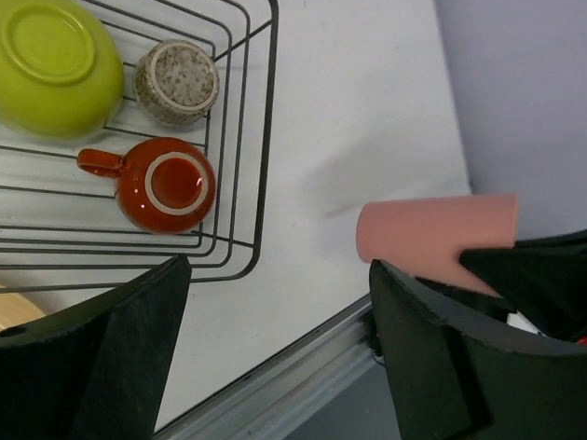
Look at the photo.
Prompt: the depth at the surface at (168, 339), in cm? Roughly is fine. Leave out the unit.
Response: 13

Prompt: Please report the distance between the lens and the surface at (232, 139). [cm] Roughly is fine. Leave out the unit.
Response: 41

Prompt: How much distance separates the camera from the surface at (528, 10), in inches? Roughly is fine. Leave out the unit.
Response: 22

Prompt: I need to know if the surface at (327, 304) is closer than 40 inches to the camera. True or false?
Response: true

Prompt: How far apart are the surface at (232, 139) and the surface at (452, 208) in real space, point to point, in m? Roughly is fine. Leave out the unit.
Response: 0.24

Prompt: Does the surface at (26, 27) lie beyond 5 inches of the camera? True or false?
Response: true

